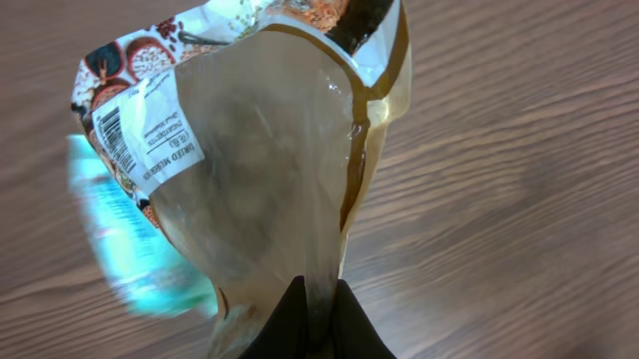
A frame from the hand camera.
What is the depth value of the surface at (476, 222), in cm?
Around 27.0 centimetres.
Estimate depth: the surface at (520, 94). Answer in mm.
Around 262 millimetres.
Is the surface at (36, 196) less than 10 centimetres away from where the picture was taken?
No.
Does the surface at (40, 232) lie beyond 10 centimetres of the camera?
Yes.
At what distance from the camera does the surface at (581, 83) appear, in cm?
Around 26.8 centimetres.
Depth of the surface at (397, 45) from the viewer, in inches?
Around 9.5 inches.
